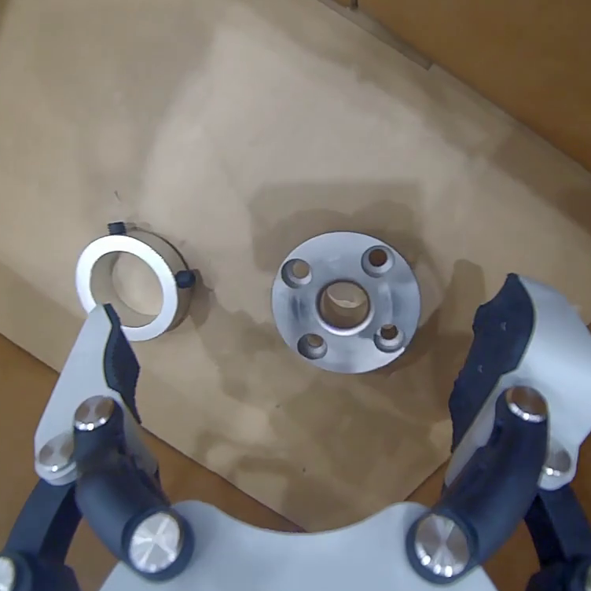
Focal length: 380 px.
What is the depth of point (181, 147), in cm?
15.6
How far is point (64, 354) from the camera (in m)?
0.197
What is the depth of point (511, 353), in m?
0.081
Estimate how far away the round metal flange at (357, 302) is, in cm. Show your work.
Real size ≈ 5.6 cm
Opposite edges: (272, 302), (420, 302)
Size in pixels = 420 − 272 = 148 px
Distance from the camera = focal length × real size / size in pixels = 380 × 5.6 / 148 = 14.4 cm
